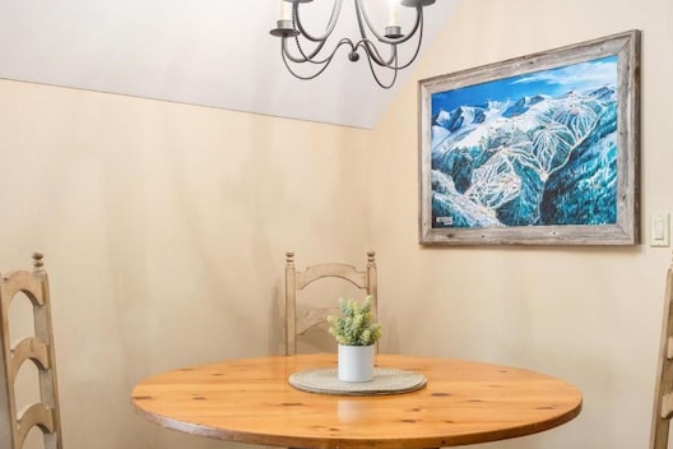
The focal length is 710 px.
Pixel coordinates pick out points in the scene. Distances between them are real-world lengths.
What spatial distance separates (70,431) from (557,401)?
5.48 ft

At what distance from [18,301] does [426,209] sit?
1.65 meters

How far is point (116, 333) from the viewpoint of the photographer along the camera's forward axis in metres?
2.60

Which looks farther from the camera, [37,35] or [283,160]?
[283,160]

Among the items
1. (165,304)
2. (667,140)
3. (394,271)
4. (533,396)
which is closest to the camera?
(533,396)

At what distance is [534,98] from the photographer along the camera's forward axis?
2683 mm

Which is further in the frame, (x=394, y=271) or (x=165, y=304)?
(x=394, y=271)

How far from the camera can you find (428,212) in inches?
122

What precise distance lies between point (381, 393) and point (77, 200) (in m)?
1.34

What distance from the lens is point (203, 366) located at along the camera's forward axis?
2247 millimetres

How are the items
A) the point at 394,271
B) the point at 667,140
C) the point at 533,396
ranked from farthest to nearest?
the point at 394,271, the point at 667,140, the point at 533,396

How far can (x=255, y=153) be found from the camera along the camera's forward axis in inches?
119

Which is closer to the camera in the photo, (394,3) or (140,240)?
(394,3)

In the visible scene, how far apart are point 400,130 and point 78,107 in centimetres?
141

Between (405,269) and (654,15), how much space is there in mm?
1460

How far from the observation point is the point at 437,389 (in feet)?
6.19

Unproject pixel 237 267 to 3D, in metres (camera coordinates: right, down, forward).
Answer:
(-0.41, 0.18, 2.95)

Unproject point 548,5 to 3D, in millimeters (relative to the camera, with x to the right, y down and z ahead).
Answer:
(794, -817, 2674)

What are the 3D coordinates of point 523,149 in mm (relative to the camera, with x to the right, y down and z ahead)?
(715, -285, 2726)

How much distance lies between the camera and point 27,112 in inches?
94.4

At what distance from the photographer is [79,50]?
8.01 ft

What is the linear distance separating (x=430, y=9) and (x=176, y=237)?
4.57ft

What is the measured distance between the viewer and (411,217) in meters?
3.23
